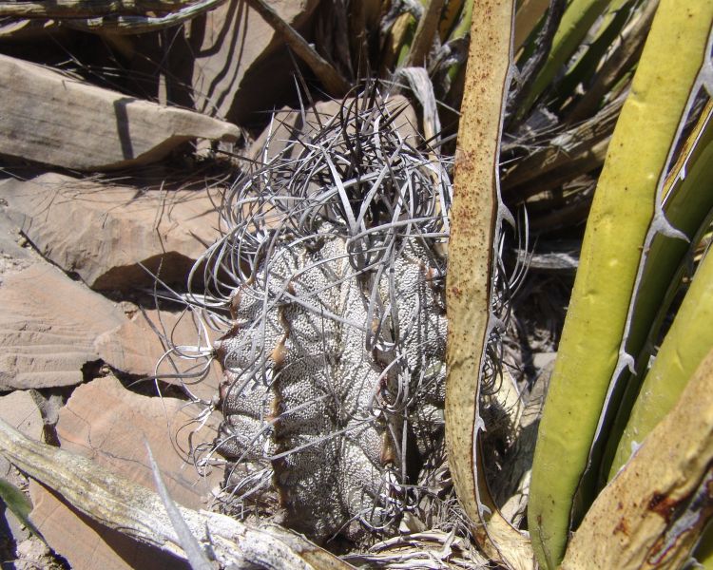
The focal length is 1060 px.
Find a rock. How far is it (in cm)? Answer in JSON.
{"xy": [128, 429], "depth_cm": 41.8}
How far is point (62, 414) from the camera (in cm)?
42.0
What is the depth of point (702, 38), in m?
0.294
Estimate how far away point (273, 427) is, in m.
0.371
